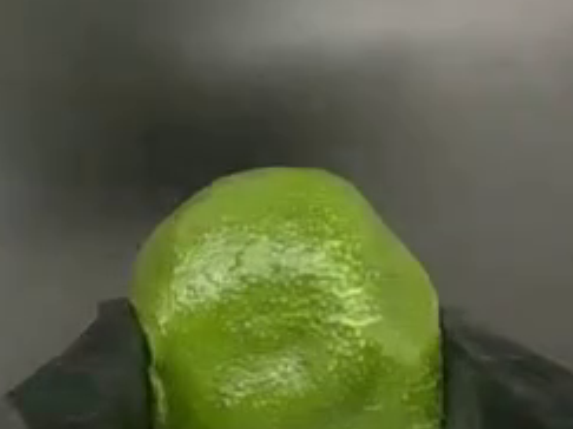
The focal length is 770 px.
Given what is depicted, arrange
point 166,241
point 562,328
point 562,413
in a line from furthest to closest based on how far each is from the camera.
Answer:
1. point 562,328
2. point 166,241
3. point 562,413

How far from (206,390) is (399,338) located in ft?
0.078

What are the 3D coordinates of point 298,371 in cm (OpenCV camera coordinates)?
(0.1, 1.8, 8.9)

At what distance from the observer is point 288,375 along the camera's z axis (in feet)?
0.293

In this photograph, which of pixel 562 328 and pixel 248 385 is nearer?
pixel 248 385

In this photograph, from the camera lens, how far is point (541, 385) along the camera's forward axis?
82mm

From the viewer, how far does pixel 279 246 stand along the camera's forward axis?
0.298 feet

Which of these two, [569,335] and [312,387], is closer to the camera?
[312,387]

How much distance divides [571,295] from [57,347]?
0.132m

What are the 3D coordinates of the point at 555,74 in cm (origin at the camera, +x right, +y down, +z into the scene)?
(6.4, -3.4, 18.9)

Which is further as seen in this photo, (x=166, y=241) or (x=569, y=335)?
(x=569, y=335)

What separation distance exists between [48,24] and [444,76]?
3.63 inches

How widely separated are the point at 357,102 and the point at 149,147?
5.0cm

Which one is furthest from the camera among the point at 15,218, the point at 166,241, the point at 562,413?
the point at 15,218

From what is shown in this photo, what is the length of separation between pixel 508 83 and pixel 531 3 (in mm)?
19

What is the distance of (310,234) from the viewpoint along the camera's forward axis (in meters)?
0.092

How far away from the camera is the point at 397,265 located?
9.7 cm

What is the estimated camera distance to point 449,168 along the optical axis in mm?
190

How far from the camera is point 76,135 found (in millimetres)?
171

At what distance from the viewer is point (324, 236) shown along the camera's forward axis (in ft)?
0.302

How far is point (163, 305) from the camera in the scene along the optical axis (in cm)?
9.2

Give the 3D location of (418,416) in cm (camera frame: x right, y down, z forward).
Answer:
(1.5, 2.4, 9.3)
